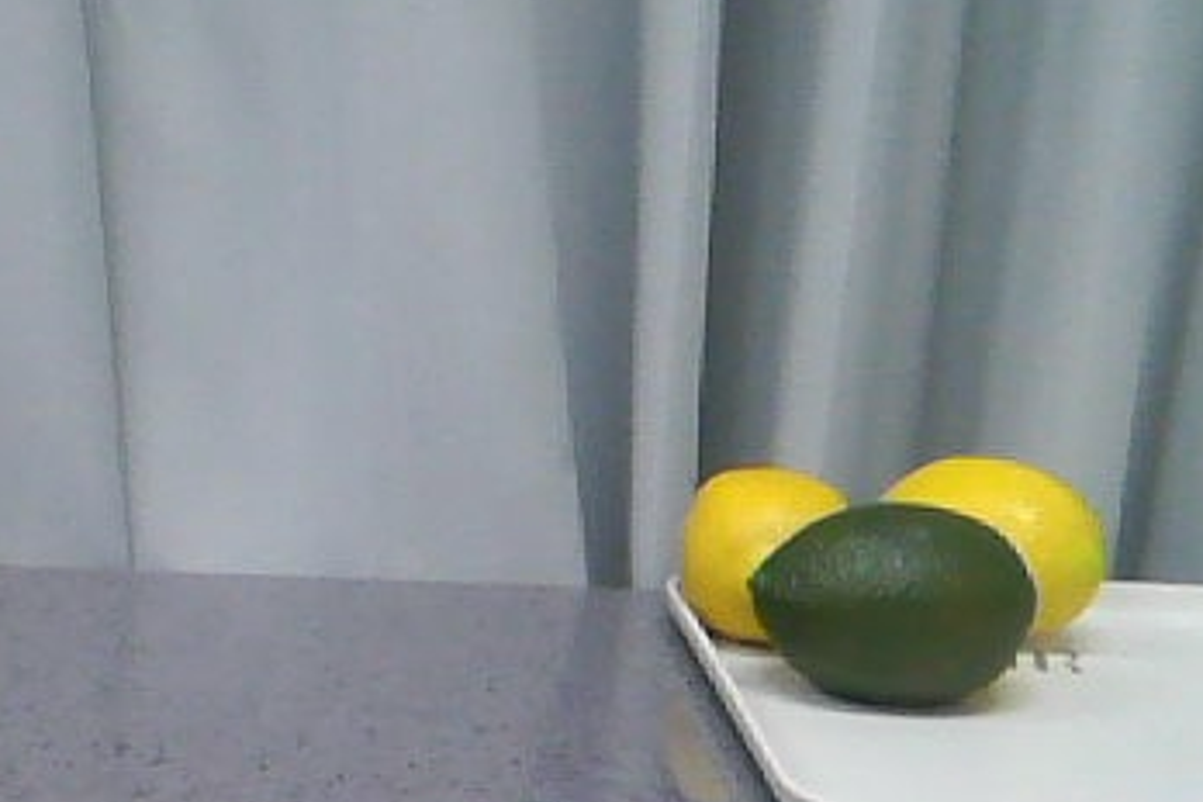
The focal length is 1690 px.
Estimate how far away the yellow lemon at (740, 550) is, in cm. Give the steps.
True span ≈ 6.2 cm
Opposite edges: (702, 618), (786, 471)
Span in the image = √((786 − 702)² + (618 − 471)²) = 169 px
Depth = focal length × true span ÷ span in the image = 1690 × 6.2 ÷ 169 = 62.0 cm
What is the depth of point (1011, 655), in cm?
54.3
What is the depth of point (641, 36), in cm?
66.0
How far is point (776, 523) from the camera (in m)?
0.59
